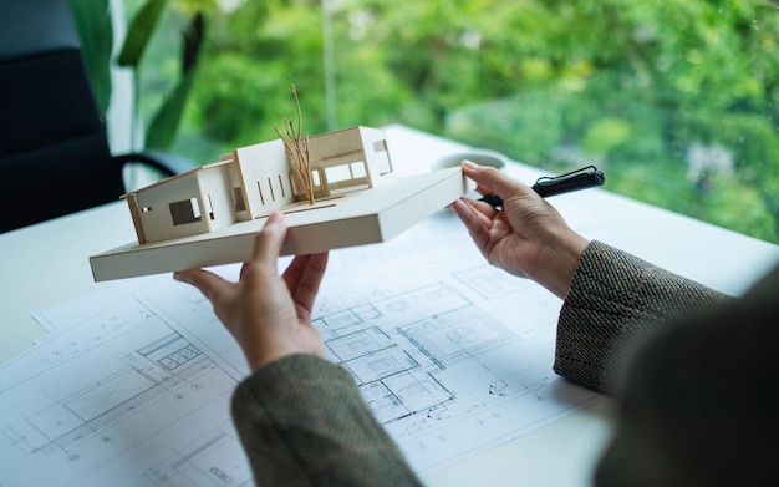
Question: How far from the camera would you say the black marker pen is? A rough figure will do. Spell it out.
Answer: Eighty-three centimetres

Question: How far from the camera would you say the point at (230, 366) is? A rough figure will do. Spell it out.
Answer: Seventy-seven centimetres

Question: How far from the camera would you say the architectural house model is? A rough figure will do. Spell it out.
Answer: Seventy-eight centimetres

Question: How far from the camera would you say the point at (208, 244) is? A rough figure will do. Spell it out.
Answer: Seventy-two centimetres

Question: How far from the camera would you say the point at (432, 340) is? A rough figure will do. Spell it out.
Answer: Seventy-nine centimetres

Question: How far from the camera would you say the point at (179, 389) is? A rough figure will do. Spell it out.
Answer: Seventy-five centimetres

